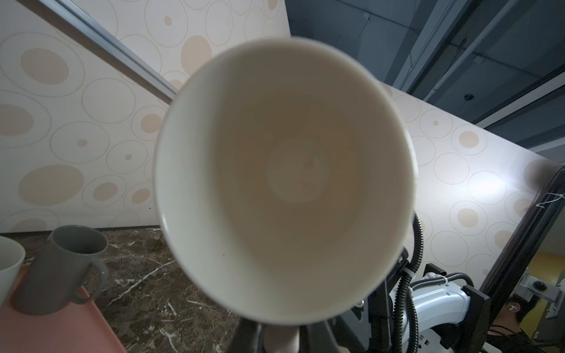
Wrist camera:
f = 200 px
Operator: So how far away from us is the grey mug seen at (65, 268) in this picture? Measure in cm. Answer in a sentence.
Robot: The range from the camera to the grey mug seen at (65, 268) is 32.1 centimeters.
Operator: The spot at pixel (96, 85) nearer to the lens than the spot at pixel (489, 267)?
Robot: Yes.
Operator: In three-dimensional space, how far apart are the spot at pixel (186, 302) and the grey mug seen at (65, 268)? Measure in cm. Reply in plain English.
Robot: Straight-line distance, the spot at pixel (186, 302) to the grey mug seen at (65, 268): 29.3 centimeters.
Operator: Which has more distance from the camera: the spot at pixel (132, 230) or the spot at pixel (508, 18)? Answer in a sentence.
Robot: Between the spot at pixel (508, 18) and the spot at pixel (132, 230), the greater distance from the camera belongs to the spot at pixel (508, 18).
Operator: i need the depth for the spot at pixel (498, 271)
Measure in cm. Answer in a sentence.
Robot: From the lens, the spot at pixel (498, 271) is about 59.6 centimeters away.
